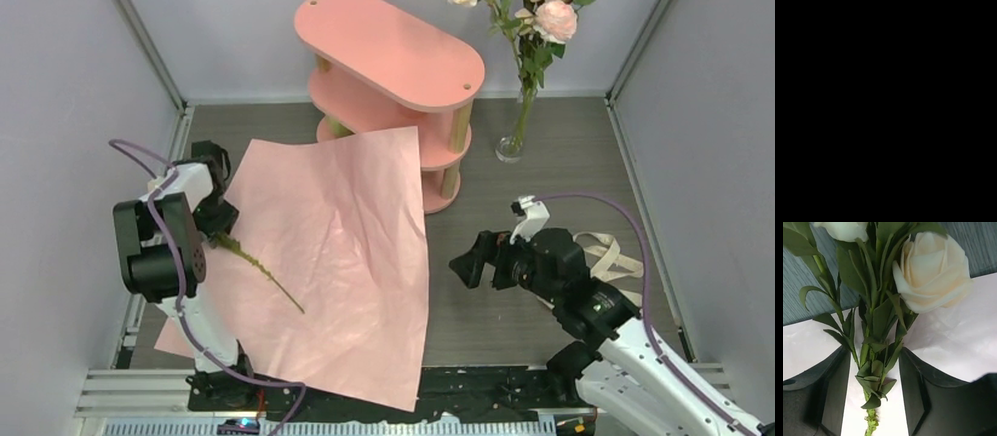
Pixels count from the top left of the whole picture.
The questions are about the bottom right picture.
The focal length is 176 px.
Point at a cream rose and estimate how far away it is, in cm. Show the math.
Position in the image: (931, 271)
Edge pixels: (922, 233), (940, 307)
Apparent size = sqrt((940 - 922)^2 + (307 - 233)^2) = 76 px
True size: about 3.9 cm
Distance from the camera = focal length * true size / apparent size = 176 * 3.9 / 76 = 9.0 cm
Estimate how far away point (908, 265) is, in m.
0.089
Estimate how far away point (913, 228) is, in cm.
8.7
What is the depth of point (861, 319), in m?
0.126
